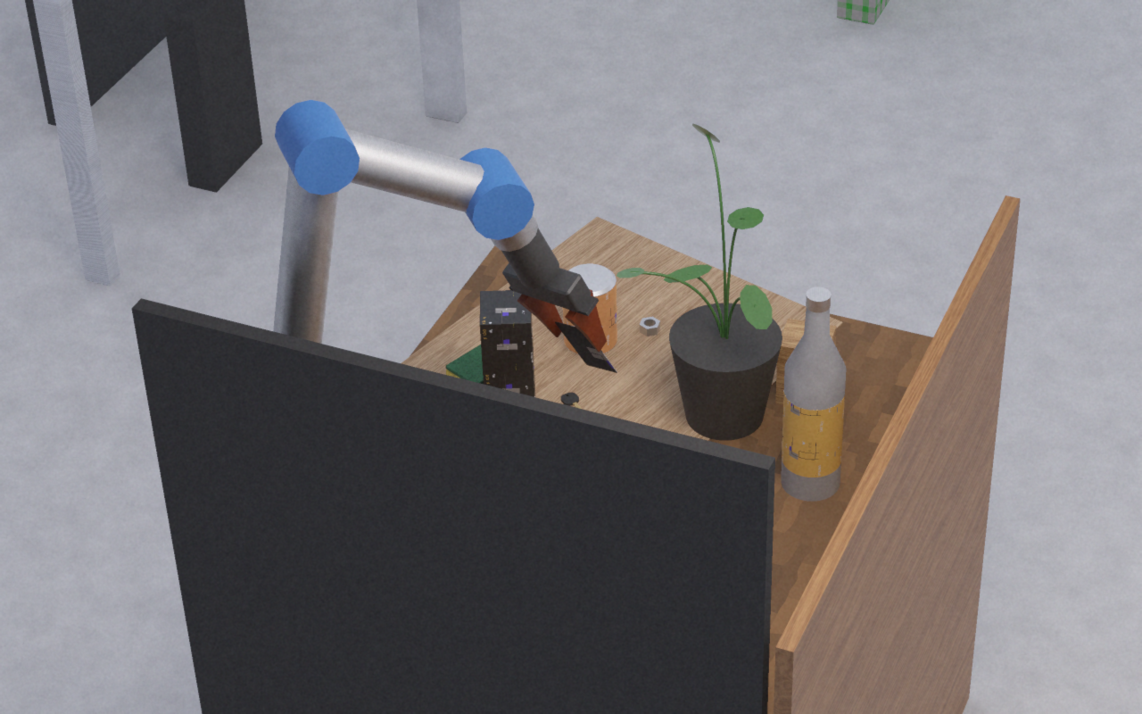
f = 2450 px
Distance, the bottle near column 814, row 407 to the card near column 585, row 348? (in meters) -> roughly 0.30 meters
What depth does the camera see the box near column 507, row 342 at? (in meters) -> roughly 3.14 meters
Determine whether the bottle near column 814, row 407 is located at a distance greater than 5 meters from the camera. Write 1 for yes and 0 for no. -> 0
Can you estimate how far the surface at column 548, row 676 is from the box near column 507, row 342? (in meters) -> roughly 0.54 meters
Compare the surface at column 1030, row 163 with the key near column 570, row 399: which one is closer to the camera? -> the key near column 570, row 399
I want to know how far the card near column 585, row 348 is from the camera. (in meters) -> roughly 2.98 meters
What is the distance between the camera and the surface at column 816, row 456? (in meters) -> roughly 3.08 meters
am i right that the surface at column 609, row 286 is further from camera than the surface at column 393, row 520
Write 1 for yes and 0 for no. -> 1
